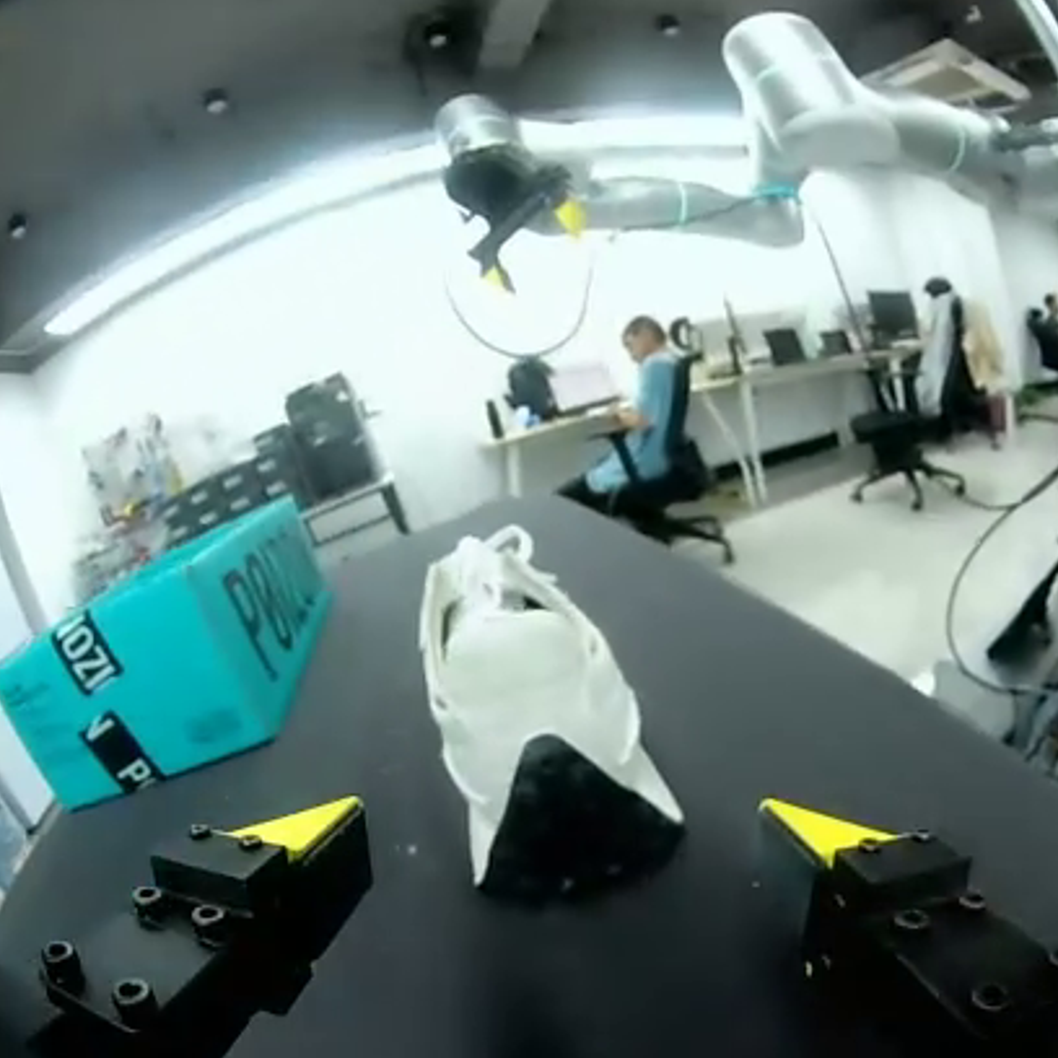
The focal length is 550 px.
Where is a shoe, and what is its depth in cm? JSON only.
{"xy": [527, 717], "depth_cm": 18.0}
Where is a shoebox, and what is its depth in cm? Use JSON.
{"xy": [180, 667], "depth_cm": 34.4}
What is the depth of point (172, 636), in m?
0.335
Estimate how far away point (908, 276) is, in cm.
348.4
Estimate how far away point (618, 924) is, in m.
0.183
